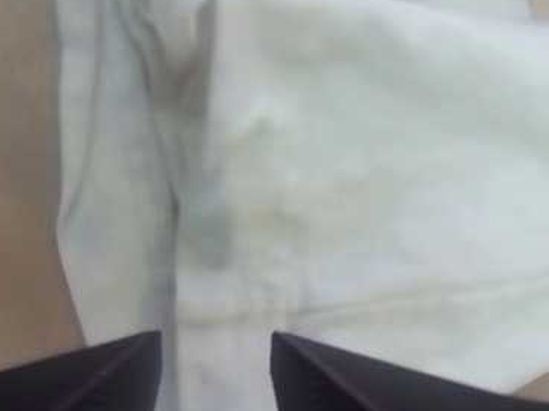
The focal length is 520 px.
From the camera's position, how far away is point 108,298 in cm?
12.5

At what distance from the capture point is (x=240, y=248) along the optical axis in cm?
12.3

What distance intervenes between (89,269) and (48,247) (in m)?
0.012

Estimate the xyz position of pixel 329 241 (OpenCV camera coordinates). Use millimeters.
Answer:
(14, 9, 132)

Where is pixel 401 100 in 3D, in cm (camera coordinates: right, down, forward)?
(3.3, -2.7, 12.8)

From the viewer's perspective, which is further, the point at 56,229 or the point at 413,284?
the point at 413,284

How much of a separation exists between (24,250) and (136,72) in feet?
0.171

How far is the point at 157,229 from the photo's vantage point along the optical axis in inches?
5.01

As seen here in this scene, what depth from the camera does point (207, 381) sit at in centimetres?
12.6

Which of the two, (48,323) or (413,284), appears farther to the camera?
(413,284)

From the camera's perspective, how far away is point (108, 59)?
0.116 metres

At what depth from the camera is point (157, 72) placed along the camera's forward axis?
0.380ft

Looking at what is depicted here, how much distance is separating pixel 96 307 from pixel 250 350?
0.041 meters

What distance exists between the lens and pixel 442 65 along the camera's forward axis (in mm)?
127

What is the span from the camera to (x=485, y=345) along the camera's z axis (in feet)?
0.530

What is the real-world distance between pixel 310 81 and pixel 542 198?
0.092 m

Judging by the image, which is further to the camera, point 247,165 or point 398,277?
point 398,277

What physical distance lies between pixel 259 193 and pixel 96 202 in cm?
4.0

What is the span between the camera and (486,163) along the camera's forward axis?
14.4 cm

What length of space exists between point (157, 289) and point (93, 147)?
0.040m

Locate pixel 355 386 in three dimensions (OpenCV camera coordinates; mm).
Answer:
(11, 23, 62)
